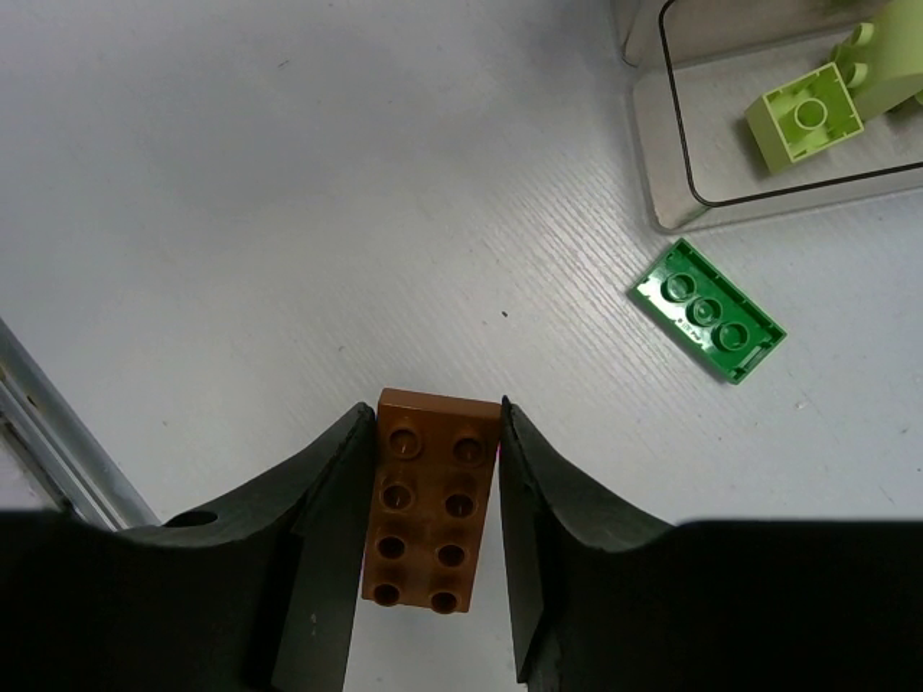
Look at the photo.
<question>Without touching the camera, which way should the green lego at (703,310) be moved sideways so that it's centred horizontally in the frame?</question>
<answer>Left.</answer>
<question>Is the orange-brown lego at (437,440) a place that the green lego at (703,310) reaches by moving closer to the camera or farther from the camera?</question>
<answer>Closer.</answer>
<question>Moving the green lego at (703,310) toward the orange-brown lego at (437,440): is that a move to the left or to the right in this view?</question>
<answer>Left.</answer>
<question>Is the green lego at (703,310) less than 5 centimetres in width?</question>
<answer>Yes.</answer>
